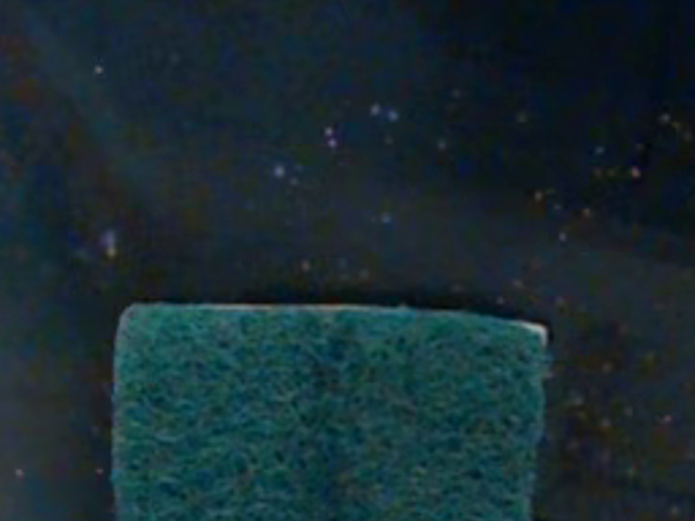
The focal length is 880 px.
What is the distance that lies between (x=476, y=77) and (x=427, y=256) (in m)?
0.030

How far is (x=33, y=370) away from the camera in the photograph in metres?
0.137

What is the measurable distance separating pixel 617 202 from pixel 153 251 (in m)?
0.073

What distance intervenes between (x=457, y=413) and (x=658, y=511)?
0.125 feet

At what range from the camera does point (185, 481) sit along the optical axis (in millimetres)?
120

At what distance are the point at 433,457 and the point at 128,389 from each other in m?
0.043

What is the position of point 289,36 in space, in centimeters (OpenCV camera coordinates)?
(-0.9, -3.5, 14.6)

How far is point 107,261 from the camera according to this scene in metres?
0.140

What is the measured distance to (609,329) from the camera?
13.5 centimetres

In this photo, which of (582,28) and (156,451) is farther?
(582,28)

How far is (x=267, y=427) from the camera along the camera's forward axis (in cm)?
12.0

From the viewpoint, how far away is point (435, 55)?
144 millimetres

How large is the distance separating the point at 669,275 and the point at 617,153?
2.1 centimetres

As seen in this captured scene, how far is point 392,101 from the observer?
14.3 cm

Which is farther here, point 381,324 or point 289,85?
point 289,85

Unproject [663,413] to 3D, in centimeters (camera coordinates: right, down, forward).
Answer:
(4.8, 2.3, 13.3)

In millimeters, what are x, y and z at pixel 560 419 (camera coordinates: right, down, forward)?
(32, 24, 133)

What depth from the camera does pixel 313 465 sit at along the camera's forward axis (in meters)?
0.119

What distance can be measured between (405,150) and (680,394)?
57 millimetres

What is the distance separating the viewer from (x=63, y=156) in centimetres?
14.3
